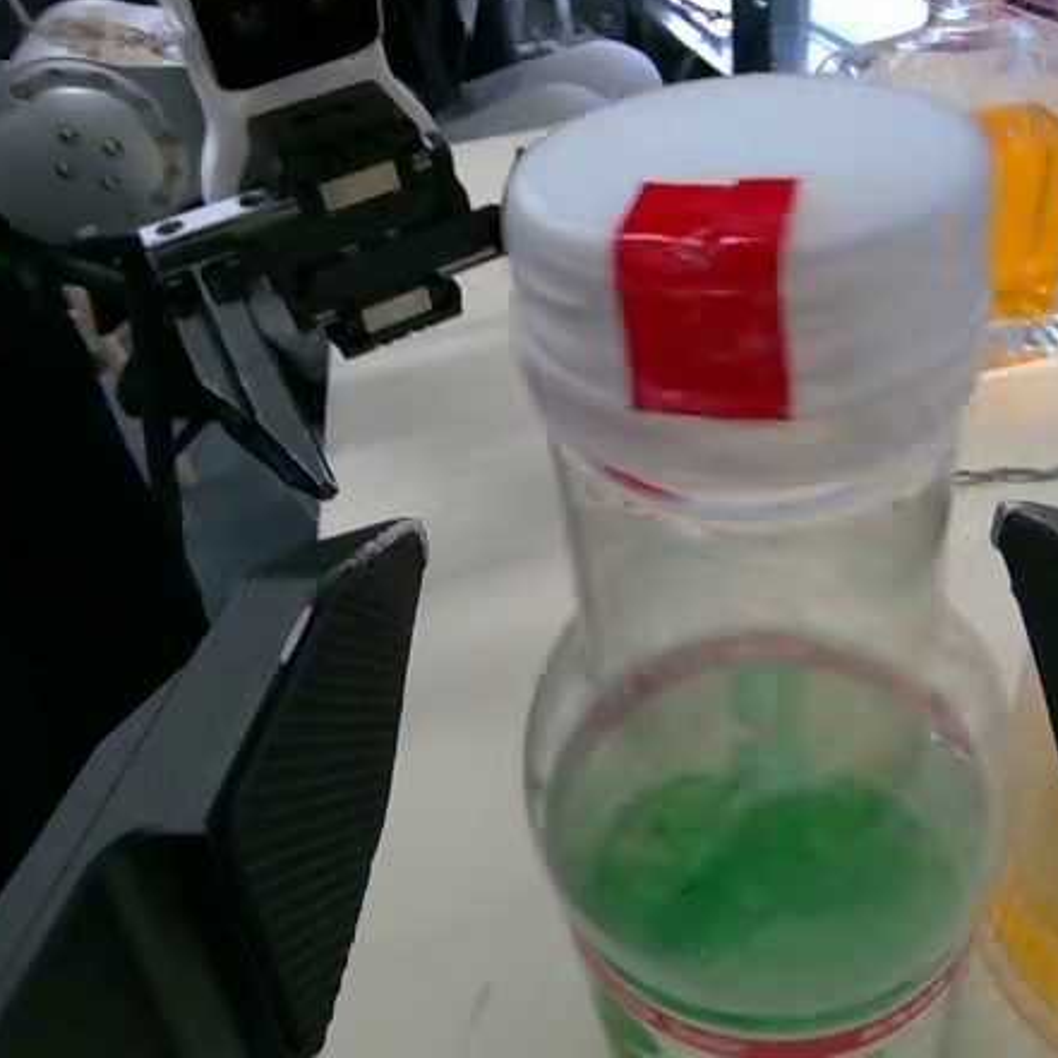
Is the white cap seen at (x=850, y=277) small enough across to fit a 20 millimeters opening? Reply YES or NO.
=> NO
